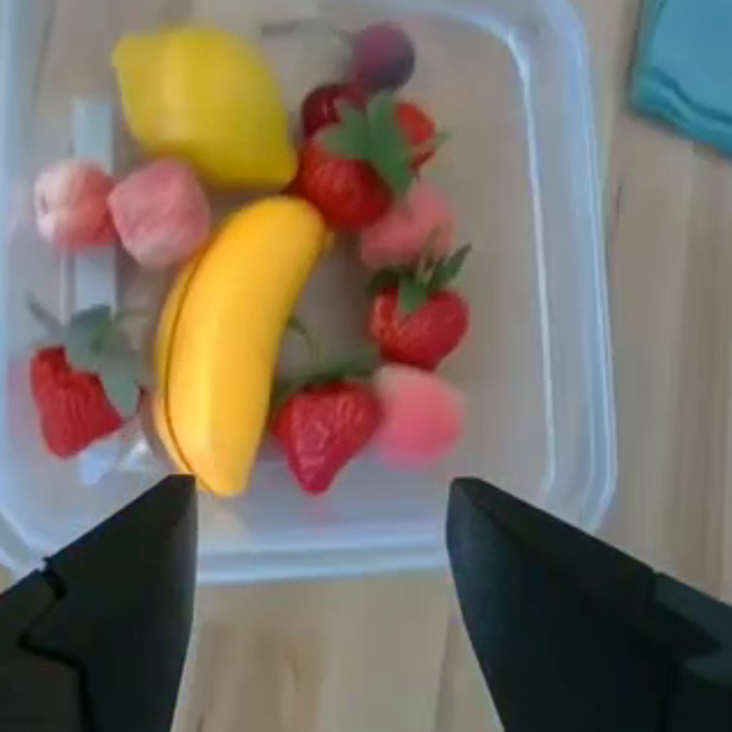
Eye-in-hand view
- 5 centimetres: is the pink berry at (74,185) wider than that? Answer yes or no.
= no
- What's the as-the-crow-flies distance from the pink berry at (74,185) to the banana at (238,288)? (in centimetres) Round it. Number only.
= 5
